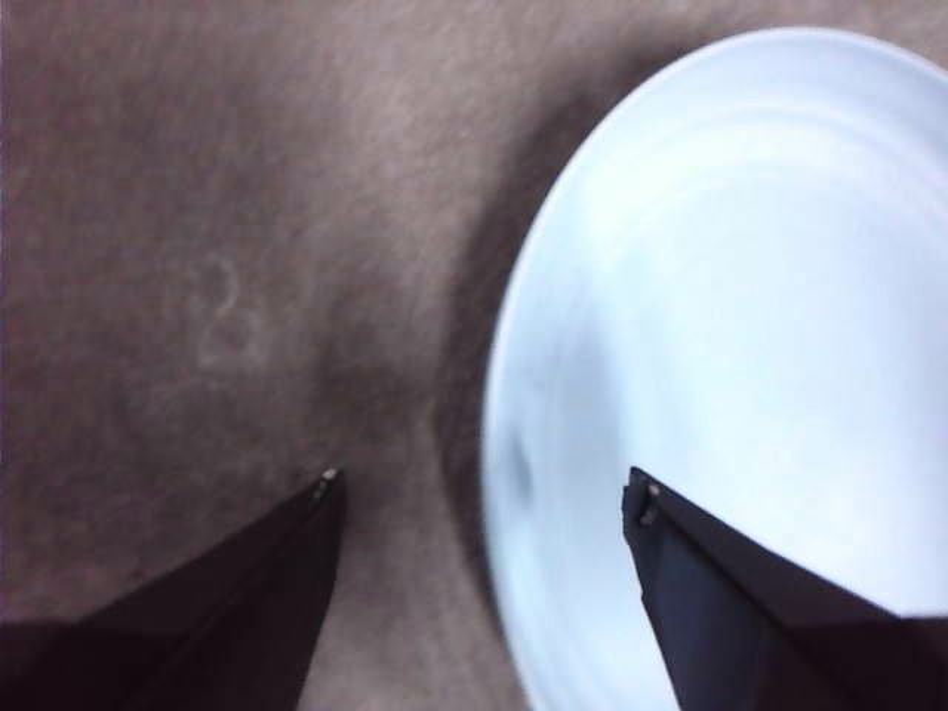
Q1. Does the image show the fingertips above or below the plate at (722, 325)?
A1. Below

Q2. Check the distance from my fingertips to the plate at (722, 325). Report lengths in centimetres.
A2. Roughly 8.0 centimetres

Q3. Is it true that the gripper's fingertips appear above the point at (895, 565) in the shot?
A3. Yes

